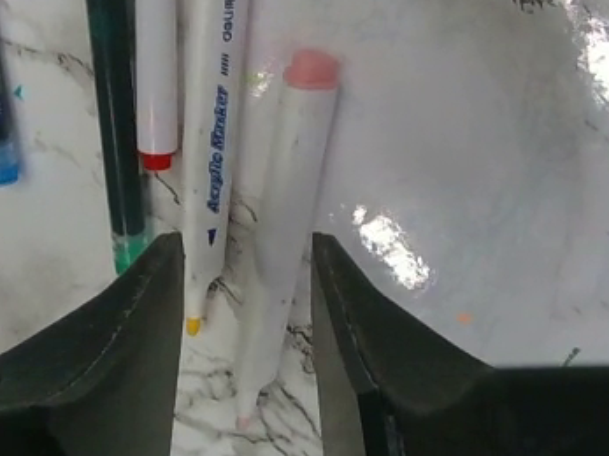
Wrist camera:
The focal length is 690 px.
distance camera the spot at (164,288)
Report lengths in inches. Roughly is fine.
Roughly 5 in
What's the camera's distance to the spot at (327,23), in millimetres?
Roughly 156 mm
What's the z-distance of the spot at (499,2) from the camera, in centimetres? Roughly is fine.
Roughly 15 cm
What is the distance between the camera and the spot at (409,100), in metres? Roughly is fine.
Roughly 0.16 m
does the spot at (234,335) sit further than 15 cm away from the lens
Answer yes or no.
Yes
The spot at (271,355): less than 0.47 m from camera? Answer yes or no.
Yes
